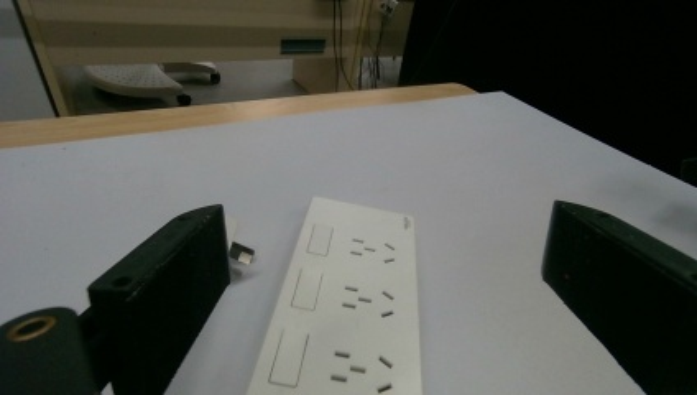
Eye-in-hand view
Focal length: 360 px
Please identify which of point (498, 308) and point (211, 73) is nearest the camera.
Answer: point (498, 308)
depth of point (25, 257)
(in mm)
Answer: 231
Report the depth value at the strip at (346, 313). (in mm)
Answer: 208
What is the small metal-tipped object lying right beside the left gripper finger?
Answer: Connector
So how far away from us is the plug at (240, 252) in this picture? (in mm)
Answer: 246
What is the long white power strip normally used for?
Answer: Powering several electrical devices
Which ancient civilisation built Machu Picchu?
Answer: Machu Picchu was built by the Inca.
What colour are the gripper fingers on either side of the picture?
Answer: Black
